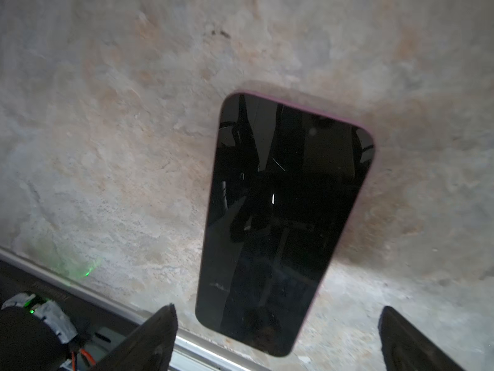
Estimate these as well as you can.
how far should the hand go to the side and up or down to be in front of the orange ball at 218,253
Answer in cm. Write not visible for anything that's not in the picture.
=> not visible
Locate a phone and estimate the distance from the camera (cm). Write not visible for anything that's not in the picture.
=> 285,218, 11.3 centimetres
